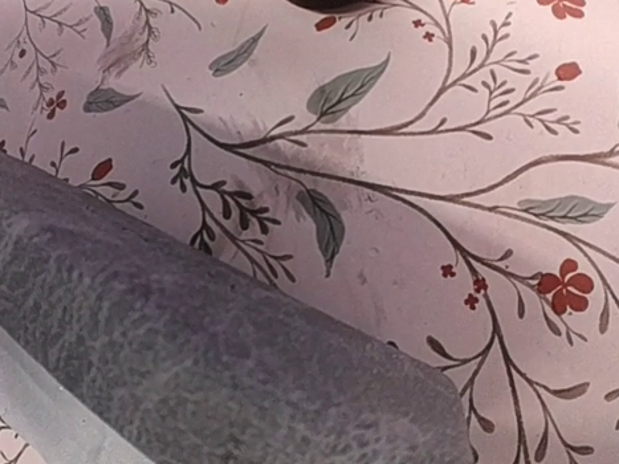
The range from the camera to the surface at (78, 64) is 18.3 centimetres.
Along the camera's viewing axis, the surface at (12, 390) is 13.9 centimetres out.
Of the pair the surface at (312, 171) and the surface at (61, 62), the one farther out is the surface at (61, 62).
Comparing the surface at (487, 406) and the surface at (139, 204), the smaller distance from the camera belongs to the surface at (487, 406).
The surface at (332, 204) appears at a camera distance of 13.2 centimetres.
The estimated distance from the surface at (139, 204) to the surface at (78, 64) is 8.9 centimetres.
